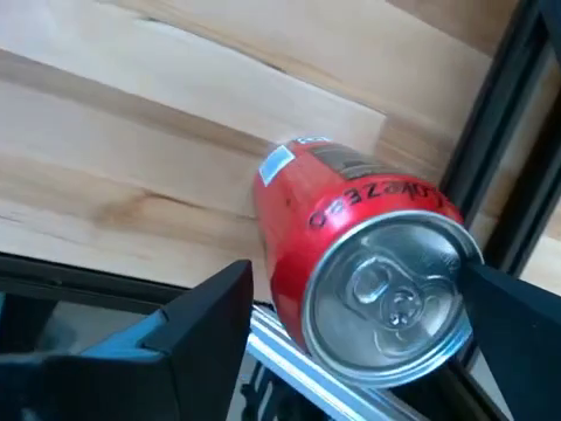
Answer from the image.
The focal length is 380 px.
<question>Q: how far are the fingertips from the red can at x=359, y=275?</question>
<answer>Around 1.1cm</answer>
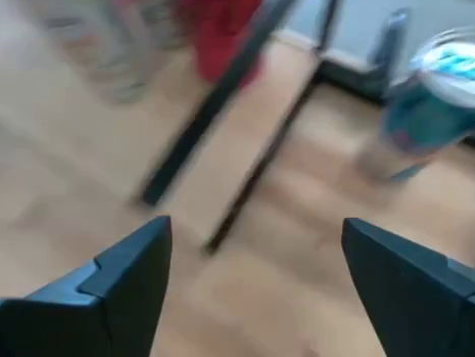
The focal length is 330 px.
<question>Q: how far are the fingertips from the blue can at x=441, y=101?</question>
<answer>Around 14.5cm</answer>
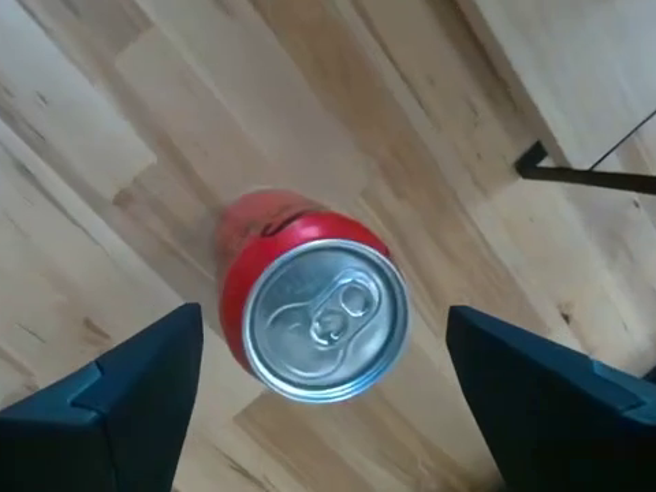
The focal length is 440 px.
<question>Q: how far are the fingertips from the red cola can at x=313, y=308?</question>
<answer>Around 2.9cm</answer>
